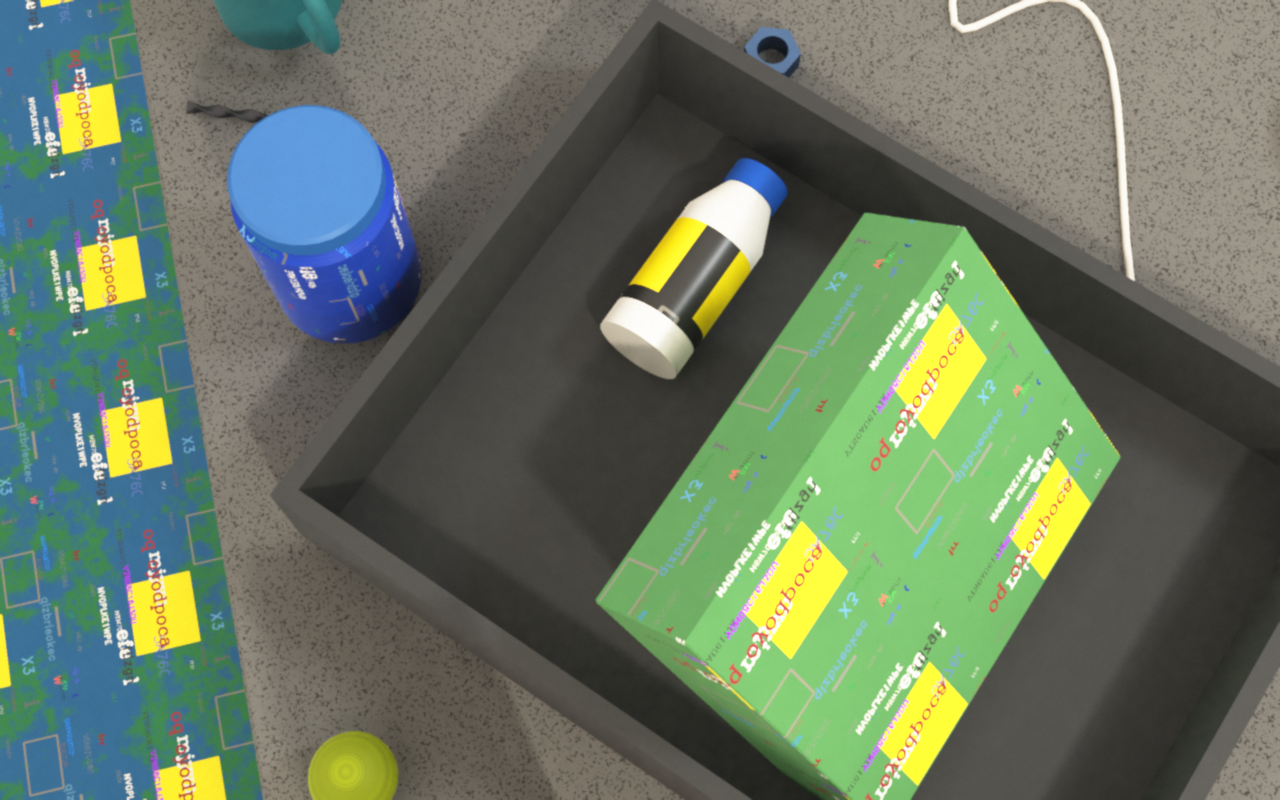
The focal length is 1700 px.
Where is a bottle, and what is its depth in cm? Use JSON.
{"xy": [695, 271], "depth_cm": 80.8}
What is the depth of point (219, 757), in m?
1.693
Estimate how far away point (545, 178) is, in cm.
80.4
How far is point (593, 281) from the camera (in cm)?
85.4
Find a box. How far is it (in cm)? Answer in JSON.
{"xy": [868, 515], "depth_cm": 68.5}
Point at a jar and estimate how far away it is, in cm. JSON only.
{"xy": [325, 223], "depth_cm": 73.5}
